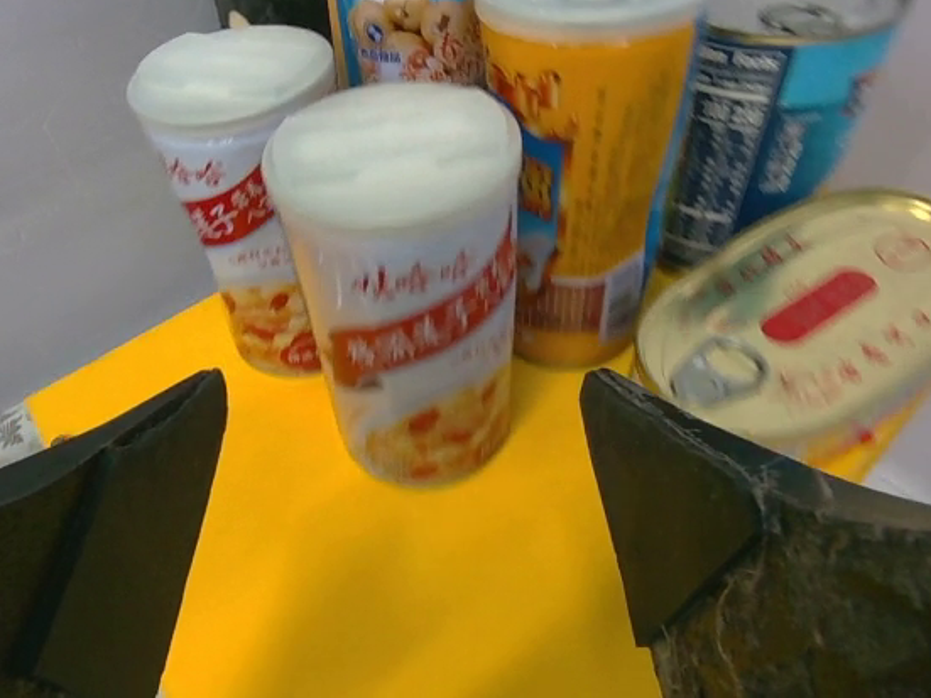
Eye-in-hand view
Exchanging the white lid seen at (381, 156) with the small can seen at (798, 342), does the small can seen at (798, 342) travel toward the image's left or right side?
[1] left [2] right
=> 1
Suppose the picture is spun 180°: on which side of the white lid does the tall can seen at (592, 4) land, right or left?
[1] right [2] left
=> 2
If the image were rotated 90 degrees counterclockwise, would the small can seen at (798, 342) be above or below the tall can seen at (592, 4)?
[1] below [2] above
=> 2
